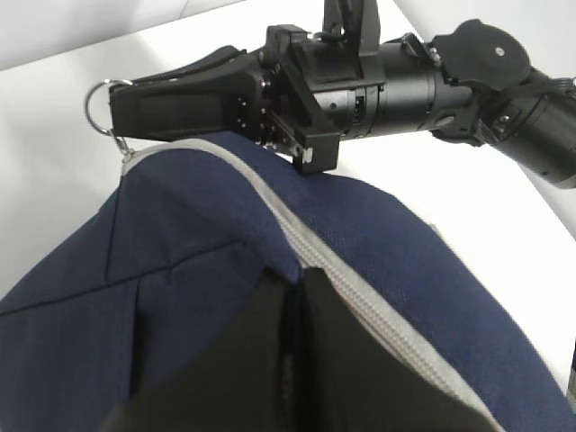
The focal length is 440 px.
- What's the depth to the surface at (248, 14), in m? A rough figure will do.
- Looks like 0.50 m.
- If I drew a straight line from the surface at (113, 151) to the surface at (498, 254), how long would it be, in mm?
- Looks like 475 mm.
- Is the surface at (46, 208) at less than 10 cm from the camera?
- no
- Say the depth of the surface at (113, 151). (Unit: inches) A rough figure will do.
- Close to 13 in.
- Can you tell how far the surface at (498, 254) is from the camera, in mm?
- It's 571 mm away.
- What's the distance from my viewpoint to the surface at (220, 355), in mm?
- Close to 75 mm.
